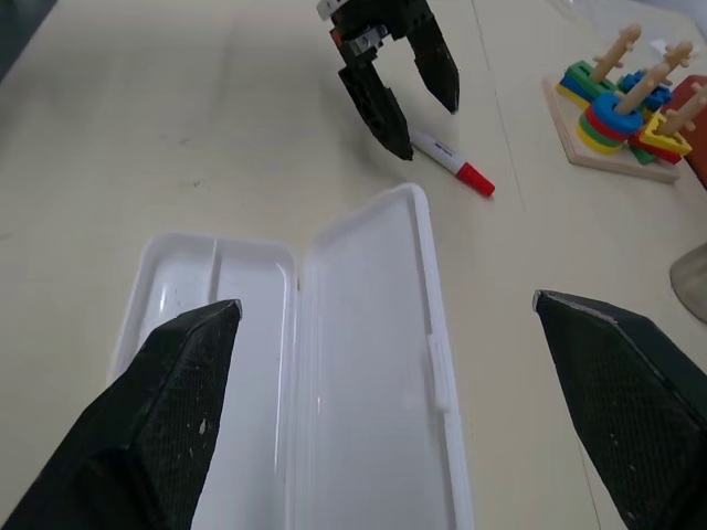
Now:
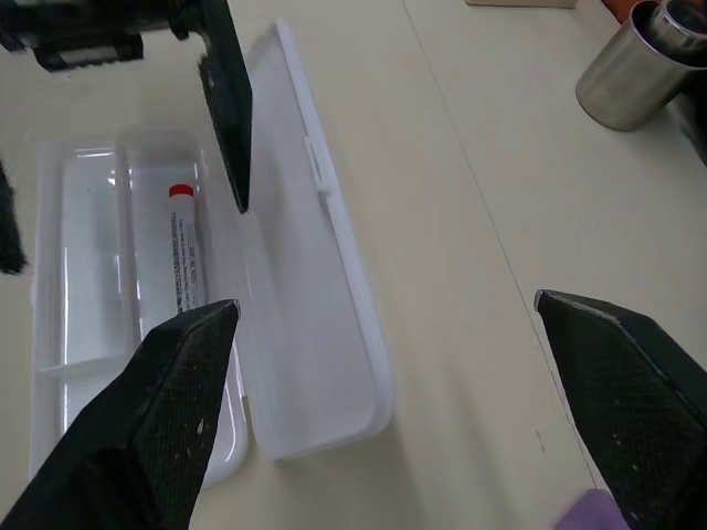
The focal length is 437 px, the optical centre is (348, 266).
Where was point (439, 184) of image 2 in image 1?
[520, 351]
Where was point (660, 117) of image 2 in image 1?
out of view
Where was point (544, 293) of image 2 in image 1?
on the gripper
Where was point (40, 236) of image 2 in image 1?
[120, 330]
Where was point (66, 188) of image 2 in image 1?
[158, 283]
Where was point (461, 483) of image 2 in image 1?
out of view
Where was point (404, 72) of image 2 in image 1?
[501, 222]
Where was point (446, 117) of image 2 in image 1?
[536, 278]
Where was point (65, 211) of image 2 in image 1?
[151, 308]
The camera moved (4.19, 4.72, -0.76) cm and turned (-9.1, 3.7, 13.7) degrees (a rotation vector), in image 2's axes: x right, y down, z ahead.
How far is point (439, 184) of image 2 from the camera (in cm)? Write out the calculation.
In image 1: (520, 351)
Lens distortion: small
Corrected for the turn = (520, 351) rotated by (9.1, -3.7, -13.7) degrees = (493, 242)
Disparity in y = 242 - 184 = 58 px
Pixels from centre = 242 - 266 = -24 px
Depth = (focal length * move down - pixels from centre * move ahead) / disparity = (437 * 4.72 - (-24) * (-0.76)) / 58 = (2062.64 - 18.24) / 58 = 2044.4 / 58 = 35.2 cm
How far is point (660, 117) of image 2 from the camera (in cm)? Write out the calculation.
In image 1: out of view, so can't triangulate
Depth ~ 46.6 cm
